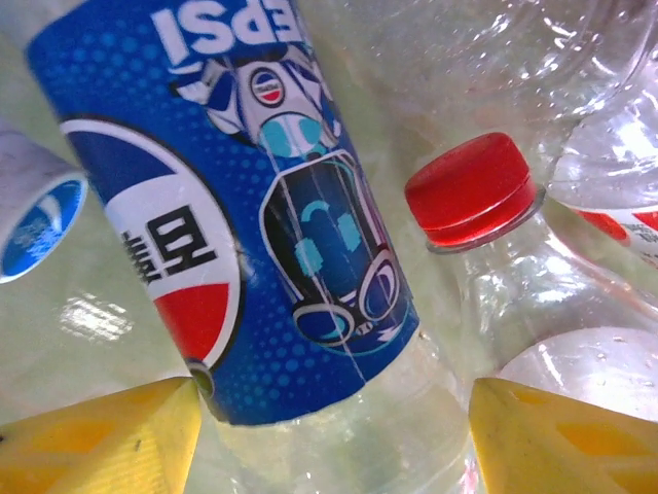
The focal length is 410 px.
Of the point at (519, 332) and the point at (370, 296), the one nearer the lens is the point at (370, 296).
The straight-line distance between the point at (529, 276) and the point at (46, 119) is 16.3 cm.
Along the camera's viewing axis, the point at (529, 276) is 14.7 cm out.
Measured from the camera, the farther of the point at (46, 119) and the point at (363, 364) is the point at (46, 119).
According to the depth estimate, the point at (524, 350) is 15.0 cm from the camera.
